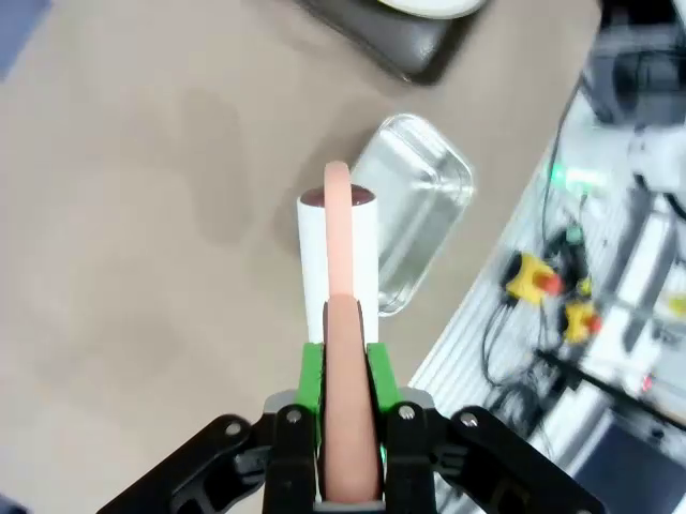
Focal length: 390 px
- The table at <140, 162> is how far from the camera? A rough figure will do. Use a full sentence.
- The range from the camera to the table at <140, 162> is 325mm.
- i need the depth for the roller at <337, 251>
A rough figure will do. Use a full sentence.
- The camera is separated from the roller at <337, 251> by 167mm.
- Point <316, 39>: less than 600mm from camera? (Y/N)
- Y.
